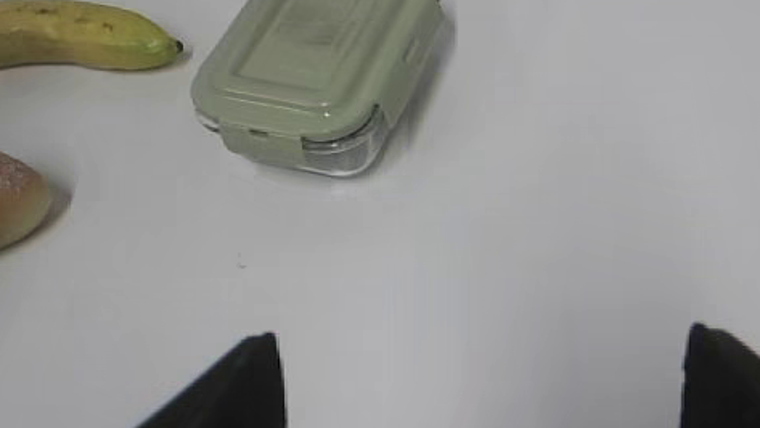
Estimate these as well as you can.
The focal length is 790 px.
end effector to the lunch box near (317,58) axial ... 30.7 centimeters
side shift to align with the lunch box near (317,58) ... 7.9 centimeters left
